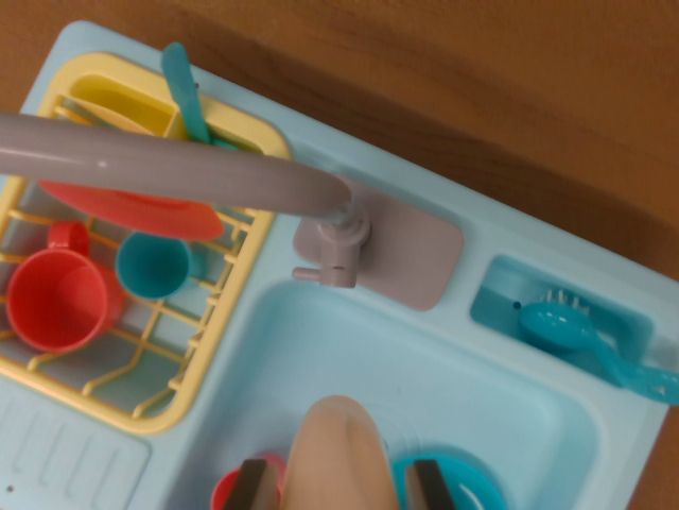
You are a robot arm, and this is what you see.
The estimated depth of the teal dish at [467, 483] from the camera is 38.9cm.
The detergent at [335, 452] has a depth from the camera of 14.8cm.
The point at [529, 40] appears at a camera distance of 45.3cm.
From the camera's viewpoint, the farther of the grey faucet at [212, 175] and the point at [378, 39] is the point at [378, 39].
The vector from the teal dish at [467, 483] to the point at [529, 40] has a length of 29.8cm.
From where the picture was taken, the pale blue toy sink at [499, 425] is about 40.7cm away.
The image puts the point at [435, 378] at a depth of 41.2cm.
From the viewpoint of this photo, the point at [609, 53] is 45.1cm away.
